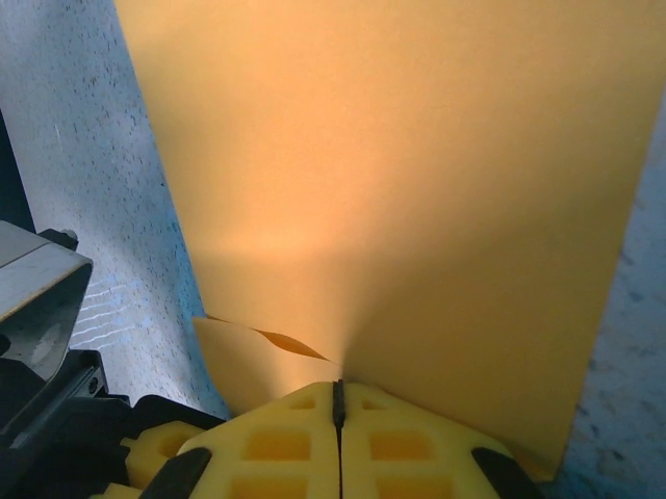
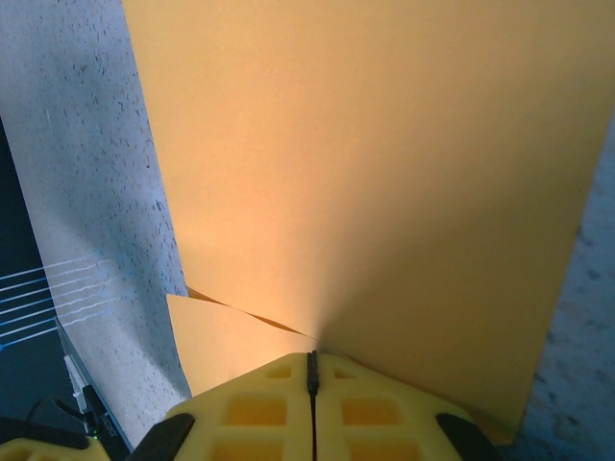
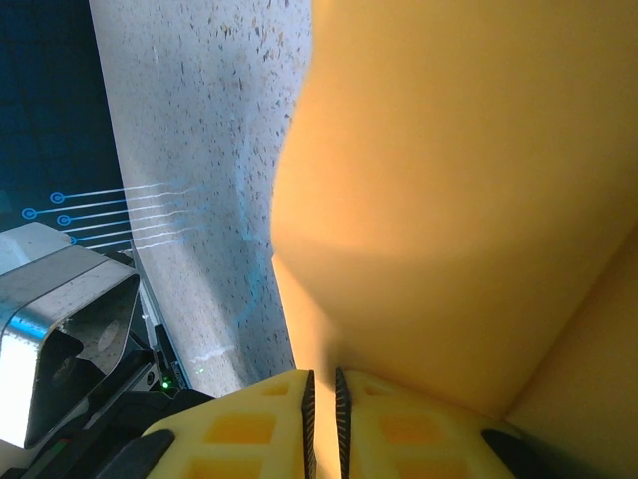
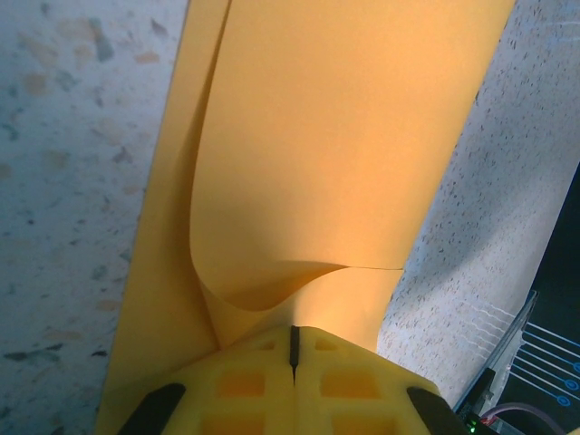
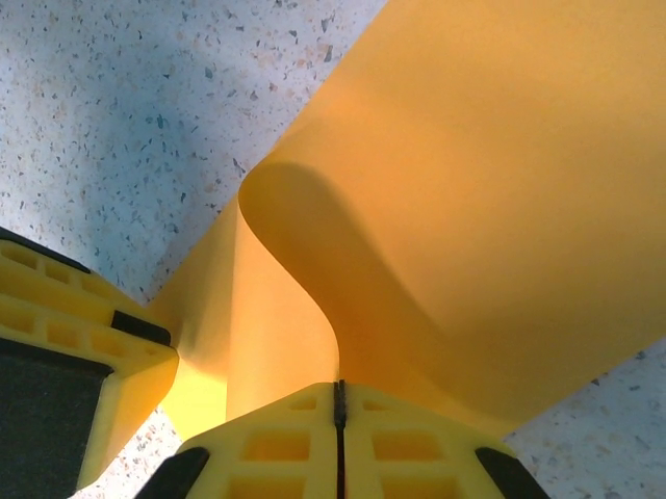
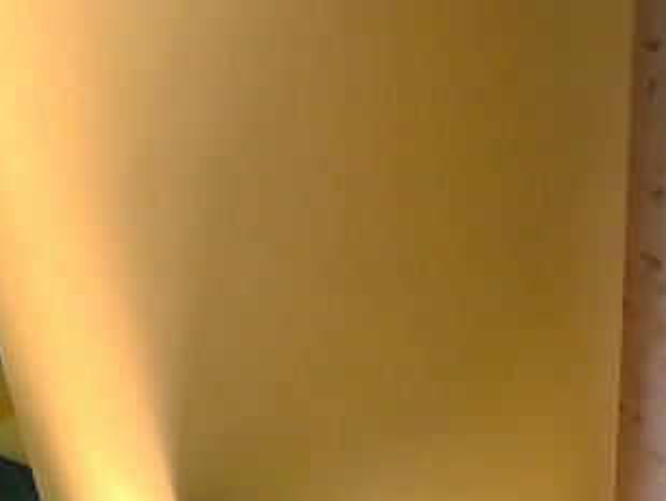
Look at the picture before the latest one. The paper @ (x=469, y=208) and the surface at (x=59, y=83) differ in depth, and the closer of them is the paper @ (x=469, y=208).
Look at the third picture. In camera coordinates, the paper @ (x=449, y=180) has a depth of 5.8 cm.
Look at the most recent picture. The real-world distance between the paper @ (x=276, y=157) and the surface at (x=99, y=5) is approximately 1.8 cm.
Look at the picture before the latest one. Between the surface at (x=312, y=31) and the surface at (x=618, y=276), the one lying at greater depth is the surface at (x=312, y=31).
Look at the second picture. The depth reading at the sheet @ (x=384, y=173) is 6.6 cm.
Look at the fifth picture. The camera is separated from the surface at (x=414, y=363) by 10.6 cm.
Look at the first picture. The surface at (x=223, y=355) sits 14.5 cm from the camera.
